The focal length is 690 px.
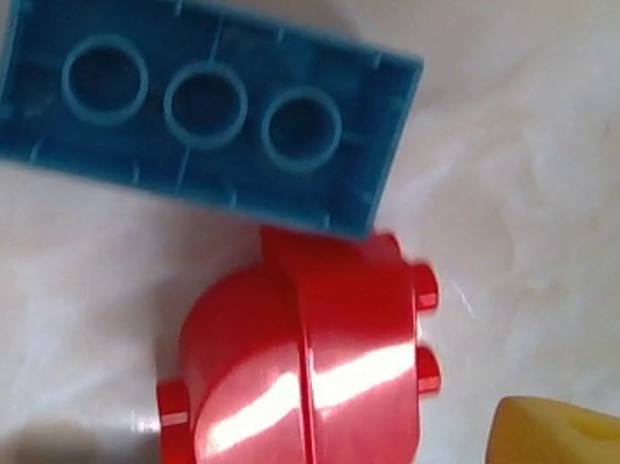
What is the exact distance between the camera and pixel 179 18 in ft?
0.33

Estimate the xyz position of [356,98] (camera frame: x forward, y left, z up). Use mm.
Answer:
(113, -7, 22)

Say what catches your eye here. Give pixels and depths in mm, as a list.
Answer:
- rounded red brick [300,407]: 116 mm
- upside-down blue brick [205,118]: 109 mm

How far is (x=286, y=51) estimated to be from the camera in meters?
0.11

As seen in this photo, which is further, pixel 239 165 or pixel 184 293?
pixel 184 293

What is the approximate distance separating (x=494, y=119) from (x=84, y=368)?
3.81 inches

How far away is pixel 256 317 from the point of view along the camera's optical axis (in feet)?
0.39

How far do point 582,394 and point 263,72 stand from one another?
4.41 inches

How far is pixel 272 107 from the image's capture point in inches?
4.23

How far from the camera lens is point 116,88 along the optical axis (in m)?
0.10

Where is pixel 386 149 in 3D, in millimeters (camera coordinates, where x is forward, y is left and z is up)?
(113, -12, 13)

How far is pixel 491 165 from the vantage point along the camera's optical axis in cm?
14.6

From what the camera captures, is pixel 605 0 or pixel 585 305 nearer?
pixel 605 0

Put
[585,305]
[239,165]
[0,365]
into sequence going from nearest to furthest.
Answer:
[239,165] → [0,365] → [585,305]

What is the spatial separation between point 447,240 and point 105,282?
2.78 inches

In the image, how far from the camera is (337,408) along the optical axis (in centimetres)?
11.7

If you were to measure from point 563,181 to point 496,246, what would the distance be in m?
0.02

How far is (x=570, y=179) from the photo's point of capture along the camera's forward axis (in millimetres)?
152
